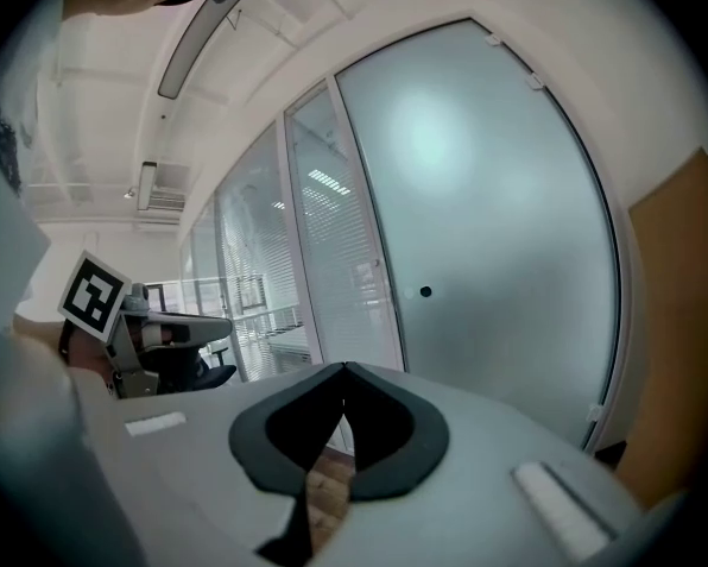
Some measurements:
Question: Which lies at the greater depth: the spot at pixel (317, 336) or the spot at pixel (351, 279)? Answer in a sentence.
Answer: Of the spot at pixel (317, 336) and the spot at pixel (351, 279), the camera is farther from the spot at pixel (317, 336).

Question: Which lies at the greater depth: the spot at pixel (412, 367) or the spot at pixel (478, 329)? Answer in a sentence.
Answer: Of the spot at pixel (412, 367) and the spot at pixel (478, 329), the camera is farther from the spot at pixel (412, 367).

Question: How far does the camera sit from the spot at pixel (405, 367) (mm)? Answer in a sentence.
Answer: The camera sees the spot at pixel (405, 367) at a depth of 664 mm.

